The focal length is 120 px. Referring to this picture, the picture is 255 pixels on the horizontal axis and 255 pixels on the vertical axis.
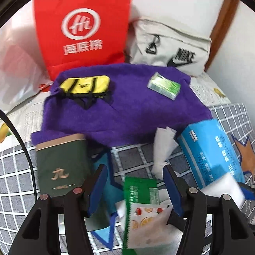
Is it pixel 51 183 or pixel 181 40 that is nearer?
pixel 51 183

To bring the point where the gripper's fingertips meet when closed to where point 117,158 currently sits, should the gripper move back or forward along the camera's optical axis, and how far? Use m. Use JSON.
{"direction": "forward", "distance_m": 0.068}

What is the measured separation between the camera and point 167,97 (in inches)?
11.21

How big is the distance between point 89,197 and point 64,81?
0.275m

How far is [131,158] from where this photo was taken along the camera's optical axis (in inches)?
7.81

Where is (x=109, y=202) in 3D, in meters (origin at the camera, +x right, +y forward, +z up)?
(-0.029, 0.157, -0.113)

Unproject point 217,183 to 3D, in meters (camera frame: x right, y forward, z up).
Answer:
(0.109, 0.104, -0.067)

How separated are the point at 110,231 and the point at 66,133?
7.13 inches

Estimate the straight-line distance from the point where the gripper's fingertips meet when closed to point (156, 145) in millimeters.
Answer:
70

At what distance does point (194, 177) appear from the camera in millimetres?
189

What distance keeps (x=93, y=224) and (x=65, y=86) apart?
25.4cm

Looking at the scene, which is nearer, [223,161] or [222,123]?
[223,161]

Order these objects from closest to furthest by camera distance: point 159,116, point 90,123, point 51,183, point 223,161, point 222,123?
point 51,183 → point 223,161 → point 90,123 → point 159,116 → point 222,123

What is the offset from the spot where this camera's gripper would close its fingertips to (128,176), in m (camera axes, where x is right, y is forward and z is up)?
(-0.007, 0.053, -0.033)

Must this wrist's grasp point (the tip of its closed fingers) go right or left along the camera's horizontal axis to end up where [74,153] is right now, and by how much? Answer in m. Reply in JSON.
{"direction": "left", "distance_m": 0.072}

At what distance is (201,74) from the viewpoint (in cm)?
39.1

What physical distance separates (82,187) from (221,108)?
1.304 feet

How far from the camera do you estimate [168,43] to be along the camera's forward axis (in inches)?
10.79

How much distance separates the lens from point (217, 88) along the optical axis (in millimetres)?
386

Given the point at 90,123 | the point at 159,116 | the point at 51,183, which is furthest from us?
the point at 159,116

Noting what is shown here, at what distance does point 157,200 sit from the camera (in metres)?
0.153

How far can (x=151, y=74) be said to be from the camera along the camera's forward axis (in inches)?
12.25

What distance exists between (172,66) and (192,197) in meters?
0.365

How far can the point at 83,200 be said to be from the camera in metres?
0.066

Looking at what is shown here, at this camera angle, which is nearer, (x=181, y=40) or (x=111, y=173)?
(x=111, y=173)

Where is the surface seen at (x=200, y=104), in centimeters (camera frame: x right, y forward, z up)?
(16.9, 24.2, 5.7)

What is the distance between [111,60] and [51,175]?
0.301 meters
